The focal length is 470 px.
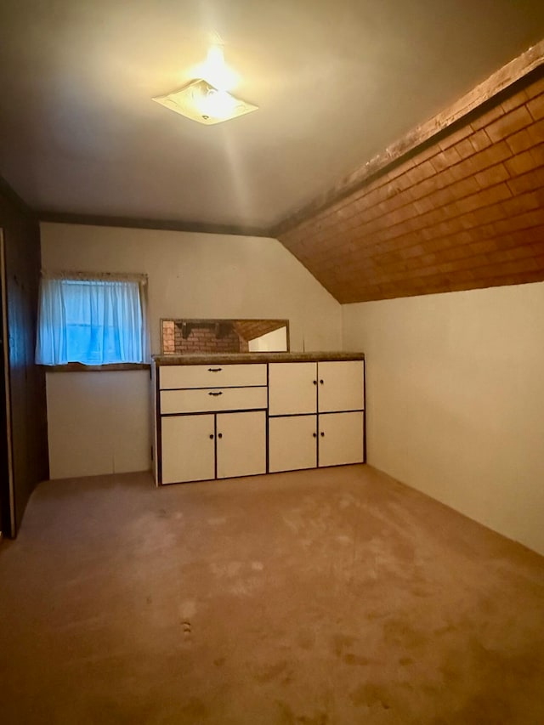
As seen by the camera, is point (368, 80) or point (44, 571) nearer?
point (368, 80)

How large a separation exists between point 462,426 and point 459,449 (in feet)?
0.55

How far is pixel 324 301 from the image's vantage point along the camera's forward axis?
15.7ft

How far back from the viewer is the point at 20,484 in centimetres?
325

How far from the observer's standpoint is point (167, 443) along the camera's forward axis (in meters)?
3.78

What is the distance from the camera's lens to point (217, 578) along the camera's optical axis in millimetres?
2406

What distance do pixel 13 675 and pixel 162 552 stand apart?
1.03m

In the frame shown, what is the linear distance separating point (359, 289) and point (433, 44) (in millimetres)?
2644

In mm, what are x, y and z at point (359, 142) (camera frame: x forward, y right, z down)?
(2535, 475, -1189)

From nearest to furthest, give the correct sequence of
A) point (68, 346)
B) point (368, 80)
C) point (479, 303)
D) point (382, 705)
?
point (382, 705) < point (368, 80) < point (479, 303) < point (68, 346)

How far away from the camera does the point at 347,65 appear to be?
6.00 ft

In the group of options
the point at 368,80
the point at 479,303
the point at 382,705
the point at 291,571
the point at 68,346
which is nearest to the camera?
the point at 382,705

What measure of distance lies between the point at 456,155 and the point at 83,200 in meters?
2.68

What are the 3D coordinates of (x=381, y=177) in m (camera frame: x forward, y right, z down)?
(2.83, 0.66, -1.12)

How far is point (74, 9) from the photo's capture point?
1509 millimetres

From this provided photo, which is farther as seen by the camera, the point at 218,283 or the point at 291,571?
the point at 218,283

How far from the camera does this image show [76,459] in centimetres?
411

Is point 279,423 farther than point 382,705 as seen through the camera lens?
Yes

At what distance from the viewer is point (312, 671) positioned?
5.74 ft

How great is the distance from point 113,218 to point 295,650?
3.58 m

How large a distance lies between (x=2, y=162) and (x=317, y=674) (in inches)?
124

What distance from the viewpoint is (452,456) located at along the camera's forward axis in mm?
3293

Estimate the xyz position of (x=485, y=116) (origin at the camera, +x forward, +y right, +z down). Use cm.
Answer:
(201, 91, -105)
